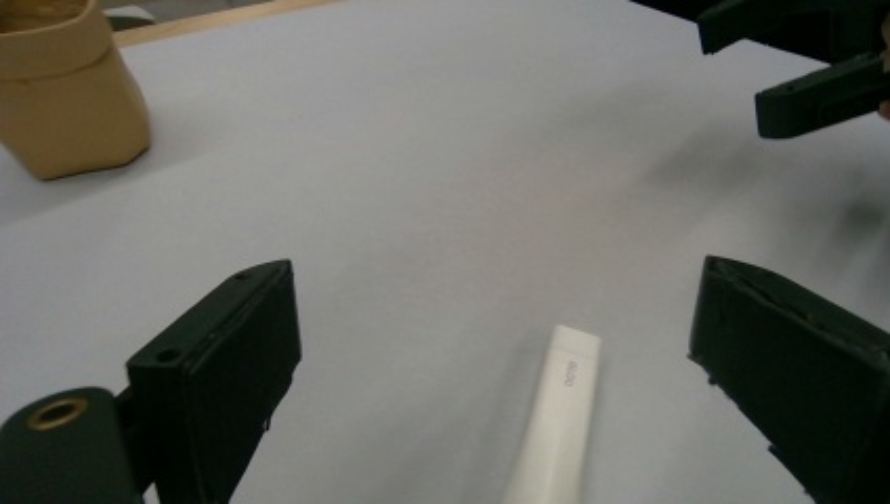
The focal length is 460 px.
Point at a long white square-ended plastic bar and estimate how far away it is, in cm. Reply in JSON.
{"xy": [555, 421], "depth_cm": 14.9}
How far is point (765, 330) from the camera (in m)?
0.07
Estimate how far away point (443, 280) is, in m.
0.21
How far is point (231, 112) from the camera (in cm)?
30.7
